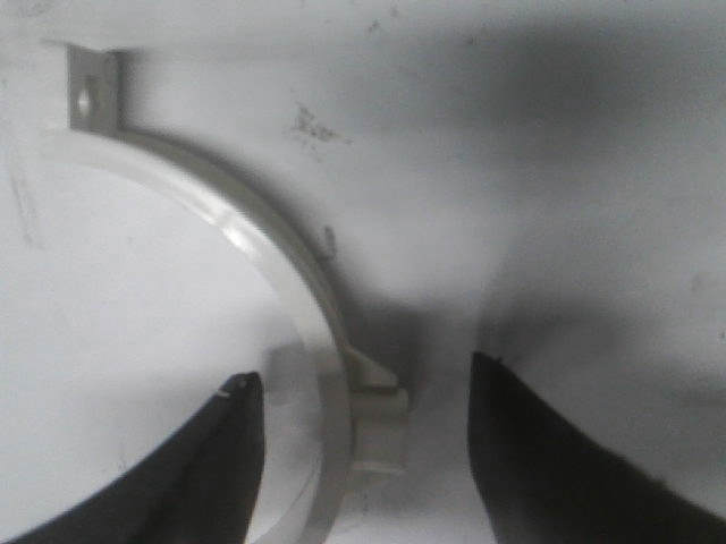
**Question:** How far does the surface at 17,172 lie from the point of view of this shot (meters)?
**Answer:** about 0.128 m

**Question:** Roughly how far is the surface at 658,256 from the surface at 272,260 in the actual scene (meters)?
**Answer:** about 0.088 m

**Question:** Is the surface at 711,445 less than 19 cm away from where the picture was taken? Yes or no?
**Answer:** yes

